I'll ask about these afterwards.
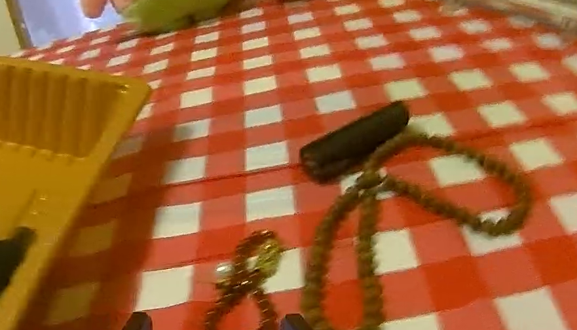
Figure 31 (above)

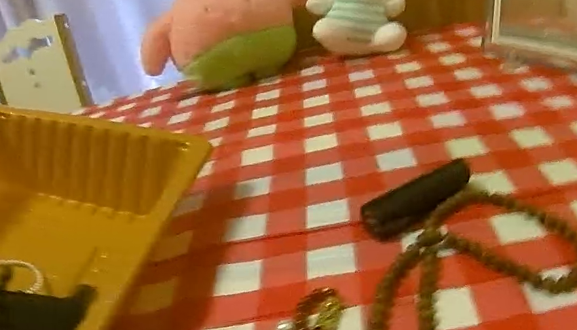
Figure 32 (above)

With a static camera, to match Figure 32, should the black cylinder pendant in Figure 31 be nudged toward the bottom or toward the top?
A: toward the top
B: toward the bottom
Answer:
B: toward the bottom
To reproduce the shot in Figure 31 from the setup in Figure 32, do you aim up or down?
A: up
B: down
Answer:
B: down
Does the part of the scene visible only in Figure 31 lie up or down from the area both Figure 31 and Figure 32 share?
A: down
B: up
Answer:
A: down
